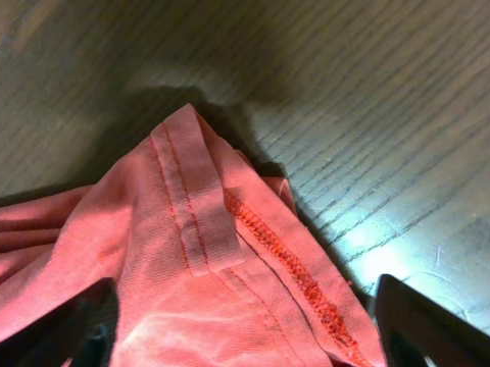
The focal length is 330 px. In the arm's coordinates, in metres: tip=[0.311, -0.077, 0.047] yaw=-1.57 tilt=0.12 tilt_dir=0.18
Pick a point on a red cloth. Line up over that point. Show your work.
Red cloth: pixel (182, 227)
Where the gripper would land: (246, 240)
Offset right in the image ≈ -0.021 m
Offset up in the image ≈ 0.014 m
Image right, in the arm's axes = (cos(yaw), sin(yaw)) = (cos(-1.57), sin(-1.57)) = (0.001, -1.000)
Image up, in the arm's axes = (-sin(yaw), cos(yaw)) = (1.000, 0.001)
Move = offset right * image right + offset up * image up = -0.021 * (0.001, -1.000) + 0.014 * (1.000, 0.001) = (0.014, 0.021) m
New position = tip + move = (0.311, -0.077) + (0.014, 0.021) = (0.325, -0.056) m
Distance to move = sqrt(0.014^2 + 0.021^2) = 0.025 m
Lined up before moving (within 0.02 m)? 0.025 >= 0.02, so no
